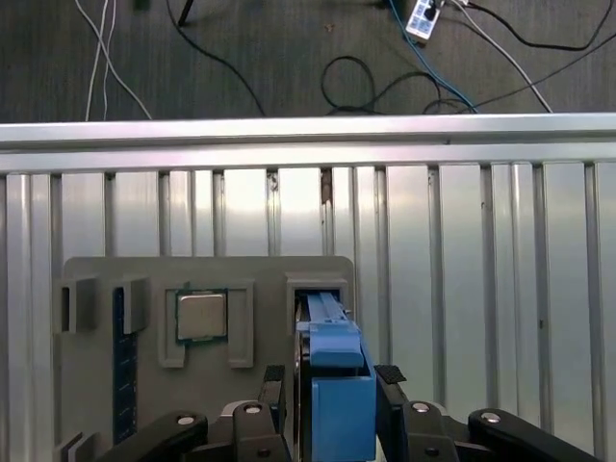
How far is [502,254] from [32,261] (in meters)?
0.35

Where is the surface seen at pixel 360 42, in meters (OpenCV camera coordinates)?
(0.164, -0.577, 1.138)

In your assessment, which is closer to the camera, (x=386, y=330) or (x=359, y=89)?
(x=386, y=330)

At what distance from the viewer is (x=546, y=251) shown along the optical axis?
287 millimetres

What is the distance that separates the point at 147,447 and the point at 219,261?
18.4 centimetres

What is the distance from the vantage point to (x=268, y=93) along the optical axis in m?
1.13

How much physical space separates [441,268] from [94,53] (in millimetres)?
1257

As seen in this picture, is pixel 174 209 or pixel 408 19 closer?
pixel 174 209

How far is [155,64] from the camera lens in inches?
44.55

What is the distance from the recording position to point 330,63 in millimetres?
1137

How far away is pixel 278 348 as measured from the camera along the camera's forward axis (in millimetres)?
269

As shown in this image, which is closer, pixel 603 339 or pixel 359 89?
pixel 603 339

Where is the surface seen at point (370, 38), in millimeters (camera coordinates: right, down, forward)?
(193, -592, 1139)

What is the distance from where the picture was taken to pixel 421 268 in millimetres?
284

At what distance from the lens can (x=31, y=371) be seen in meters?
0.28

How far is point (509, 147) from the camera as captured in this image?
0.938 feet

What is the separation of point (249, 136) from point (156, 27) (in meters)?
1.09
